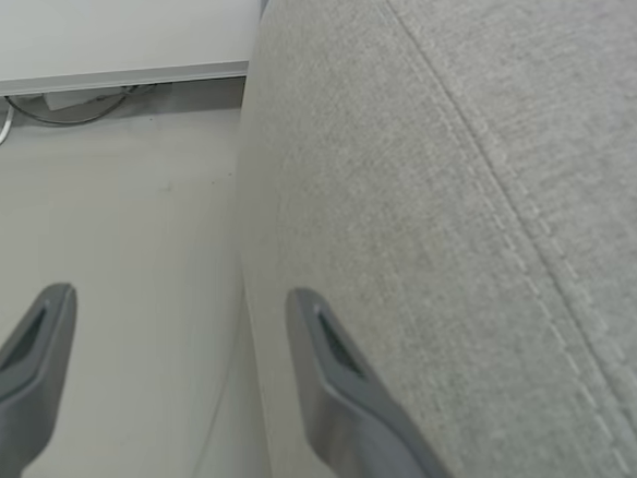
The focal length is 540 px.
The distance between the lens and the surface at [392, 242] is 17.5 centimetres.
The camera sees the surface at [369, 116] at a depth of 20.6 centimetres.
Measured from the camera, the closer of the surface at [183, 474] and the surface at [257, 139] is the surface at [257, 139].
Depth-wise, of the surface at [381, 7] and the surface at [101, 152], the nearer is the surface at [381, 7].
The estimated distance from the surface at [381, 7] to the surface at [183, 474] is 35.8 centimetres.
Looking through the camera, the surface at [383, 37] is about 22.1 centimetres away.
